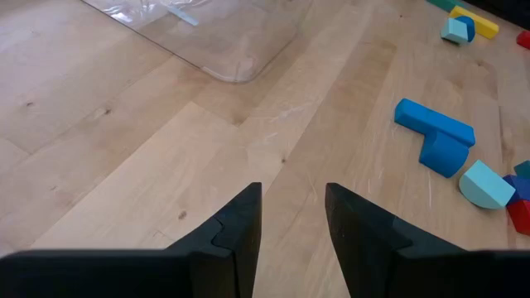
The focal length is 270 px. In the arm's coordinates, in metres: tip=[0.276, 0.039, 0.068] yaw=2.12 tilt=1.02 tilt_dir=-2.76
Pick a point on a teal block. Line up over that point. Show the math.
Teal block: at (489, 191)
Where the gripper would land: (253, 252)
Offset right in the picture ≈ 0.189 m
Offset up in the picture ≈ 0.053 m
Picture right, in the arm's axes = (cos(yaw), sin(yaw)) = (cos(2.12), sin(2.12)) = (-0.522, 0.853)
Picture up, in the arm's axes = (-sin(yaw), cos(yaw)) = (-0.853, -0.522)
Move = offset right × picture right + offset up × picture up = 0.189 × (-0.522, 0.853) + 0.053 × (-0.853, -0.522) = (-0.144, 0.134) m
Goal = tip + move = (0.276, 0.039) + (-0.144, 0.134) = (0.132, 0.173) m
Length of the move = √((-0.144)² + 0.134²) = 0.197 m
Lined up before moving (within 0.02 m)? 0.197 ≥ 0.02, so no
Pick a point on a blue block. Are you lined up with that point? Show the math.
Blue block: at (416, 117)
Where the gripper would land: (253, 252)
Offset right in the picture ≈ 0.150 m
Offset up in the picture ≈ 0.130 m
Picture right, in the arm's axes = (cos(yaw), sin(yaw)) = (cos(2.12), sin(2.12)) = (-0.522, 0.853)
Picture up, in the arm's axes = (-sin(yaw), cos(yaw)) = (-0.853, -0.522)
Move = offset right × picture right + offset up × picture up = 0.150 × (-0.522, 0.853) + 0.130 × (-0.853, -0.522) = (-0.189, 0.060) m
Goal = tip + move = (0.276, 0.039) + (-0.189, 0.060) = (0.087, 0.099) m
Length of the move = √((-0.189)² + 0.060²) = 0.198 m
Lined up (within 0.02 m)? 0.198 ≥ 0.02, so no
